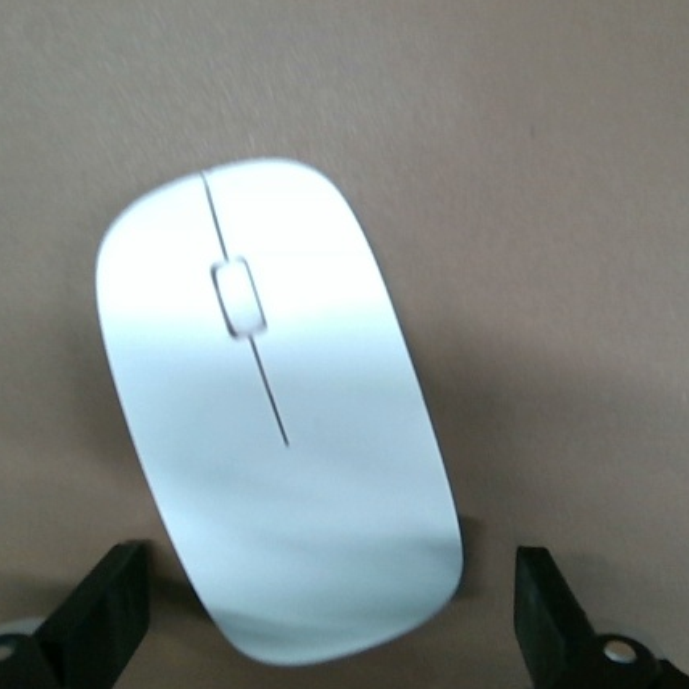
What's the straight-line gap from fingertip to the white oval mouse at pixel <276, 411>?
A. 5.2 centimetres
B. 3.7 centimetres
A
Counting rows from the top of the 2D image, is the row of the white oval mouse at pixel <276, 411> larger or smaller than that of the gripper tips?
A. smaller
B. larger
A
